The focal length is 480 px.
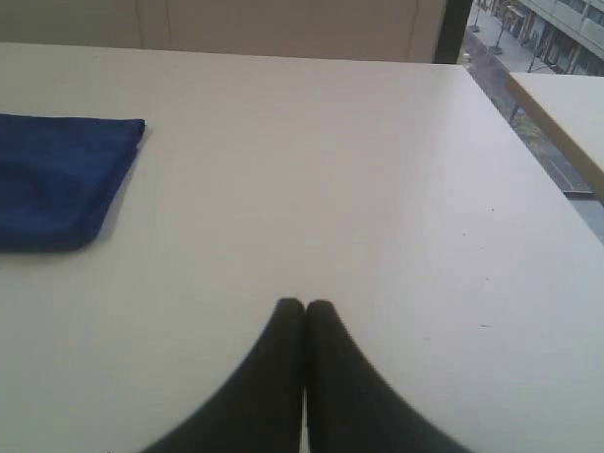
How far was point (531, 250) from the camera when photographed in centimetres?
38.5

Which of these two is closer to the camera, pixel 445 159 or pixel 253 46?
pixel 445 159

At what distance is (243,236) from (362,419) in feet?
1.024

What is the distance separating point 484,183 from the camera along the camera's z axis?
0.457 metres

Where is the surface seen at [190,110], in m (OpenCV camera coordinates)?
(-0.125, -0.129, 0.540)

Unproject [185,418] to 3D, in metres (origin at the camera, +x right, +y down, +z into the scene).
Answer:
(-0.062, 0.101, 0.263)

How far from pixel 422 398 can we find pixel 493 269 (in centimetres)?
13.2

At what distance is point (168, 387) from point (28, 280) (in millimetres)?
134

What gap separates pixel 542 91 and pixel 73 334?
65.1 cm

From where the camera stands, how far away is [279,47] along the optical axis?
1.012 meters

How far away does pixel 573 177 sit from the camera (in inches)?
22.37

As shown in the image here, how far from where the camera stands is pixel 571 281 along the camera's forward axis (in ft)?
1.184

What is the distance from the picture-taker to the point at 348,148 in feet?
1.624

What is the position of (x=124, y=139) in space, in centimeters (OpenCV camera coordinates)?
(-16.9, -8.3, 46.2)

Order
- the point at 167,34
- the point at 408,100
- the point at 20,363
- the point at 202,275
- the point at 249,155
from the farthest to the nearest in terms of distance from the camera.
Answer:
the point at 167,34
the point at 408,100
the point at 249,155
the point at 202,275
the point at 20,363

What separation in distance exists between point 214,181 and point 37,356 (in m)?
0.202

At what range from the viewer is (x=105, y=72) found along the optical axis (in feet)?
1.997

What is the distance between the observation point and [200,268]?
349mm

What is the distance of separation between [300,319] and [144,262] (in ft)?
0.890

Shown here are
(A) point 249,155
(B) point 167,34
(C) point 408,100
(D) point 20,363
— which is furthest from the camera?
(B) point 167,34

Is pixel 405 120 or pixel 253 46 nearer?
pixel 405 120

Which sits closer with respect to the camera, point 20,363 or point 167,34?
point 20,363

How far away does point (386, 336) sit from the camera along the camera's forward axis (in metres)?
0.312
